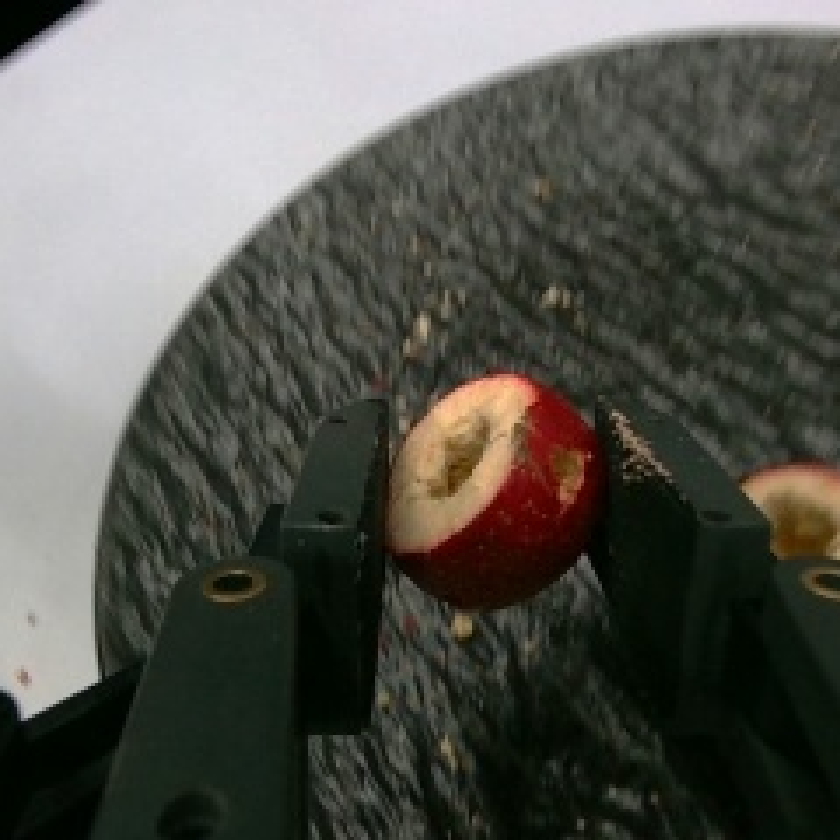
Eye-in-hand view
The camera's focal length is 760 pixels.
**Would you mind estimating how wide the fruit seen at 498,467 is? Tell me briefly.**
Around 2.8 centimetres across.

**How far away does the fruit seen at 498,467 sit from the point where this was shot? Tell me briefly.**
Approximately 8.8 centimetres.

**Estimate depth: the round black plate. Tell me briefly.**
The depth is 15.2 centimetres.

